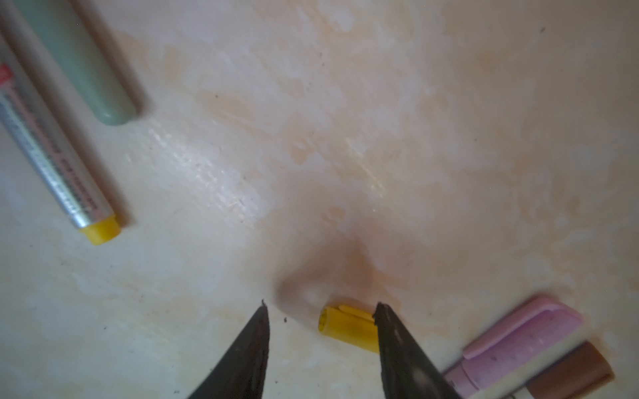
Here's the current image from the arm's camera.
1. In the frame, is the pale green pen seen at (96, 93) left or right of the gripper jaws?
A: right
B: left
B: left
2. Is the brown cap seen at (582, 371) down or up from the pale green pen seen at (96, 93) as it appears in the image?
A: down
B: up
A: down
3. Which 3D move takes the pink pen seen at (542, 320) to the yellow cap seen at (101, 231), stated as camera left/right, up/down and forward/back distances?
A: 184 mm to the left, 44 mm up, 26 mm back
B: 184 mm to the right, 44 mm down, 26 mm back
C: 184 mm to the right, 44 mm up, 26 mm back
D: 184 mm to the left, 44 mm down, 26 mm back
A: 184 mm to the left, 44 mm up, 26 mm back
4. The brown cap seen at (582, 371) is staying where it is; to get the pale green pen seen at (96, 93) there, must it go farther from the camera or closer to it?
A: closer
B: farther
B: farther
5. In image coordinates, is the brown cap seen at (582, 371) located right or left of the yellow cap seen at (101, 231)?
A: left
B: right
B: right
